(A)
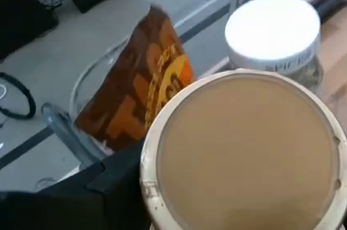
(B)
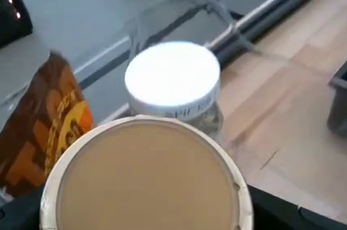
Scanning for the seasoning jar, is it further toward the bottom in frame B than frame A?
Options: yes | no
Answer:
yes
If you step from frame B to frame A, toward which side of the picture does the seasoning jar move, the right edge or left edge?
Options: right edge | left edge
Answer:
right edge
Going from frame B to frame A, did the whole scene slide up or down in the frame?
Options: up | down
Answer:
up
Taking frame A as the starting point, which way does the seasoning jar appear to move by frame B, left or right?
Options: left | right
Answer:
left
